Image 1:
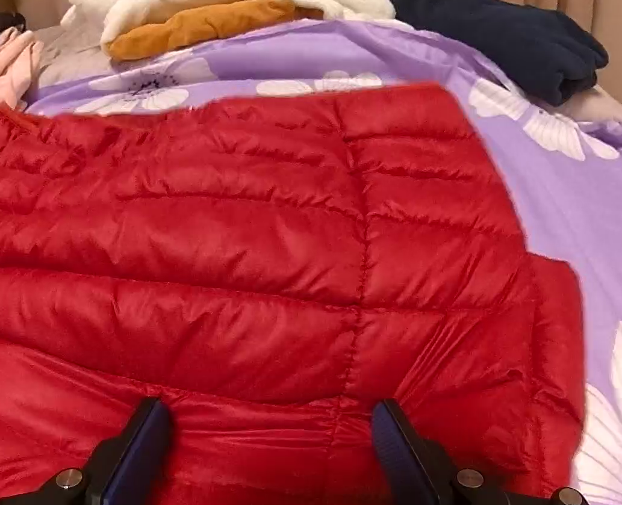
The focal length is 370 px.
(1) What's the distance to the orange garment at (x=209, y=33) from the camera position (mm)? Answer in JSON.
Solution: {"value_mm": 444}
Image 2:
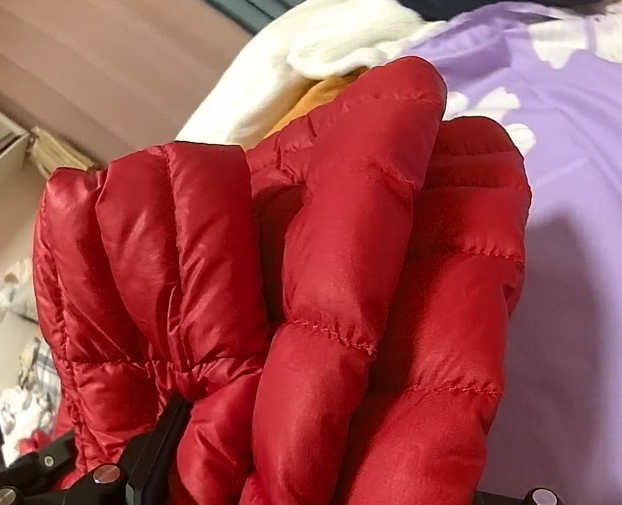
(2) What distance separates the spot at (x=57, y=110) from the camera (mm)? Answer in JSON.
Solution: {"value_mm": 1270}
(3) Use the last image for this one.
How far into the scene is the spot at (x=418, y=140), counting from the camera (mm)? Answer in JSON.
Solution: {"value_mm": 89}
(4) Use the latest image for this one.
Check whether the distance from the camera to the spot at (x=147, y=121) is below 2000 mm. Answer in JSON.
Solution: {"value": true}
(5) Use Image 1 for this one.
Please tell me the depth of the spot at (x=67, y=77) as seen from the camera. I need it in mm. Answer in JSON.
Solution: {"value_mm": 514}
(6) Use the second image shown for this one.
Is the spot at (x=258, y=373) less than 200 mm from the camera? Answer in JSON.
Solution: {"value": true}
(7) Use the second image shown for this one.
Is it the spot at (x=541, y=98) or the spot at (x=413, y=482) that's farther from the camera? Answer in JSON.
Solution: {"value": "spot at (x=541, y=98)"}
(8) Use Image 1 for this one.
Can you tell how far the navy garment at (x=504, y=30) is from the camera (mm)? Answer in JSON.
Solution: {"value_mm": 360}
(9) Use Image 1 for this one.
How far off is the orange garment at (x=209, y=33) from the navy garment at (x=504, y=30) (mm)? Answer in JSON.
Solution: {"value_mm": 382}
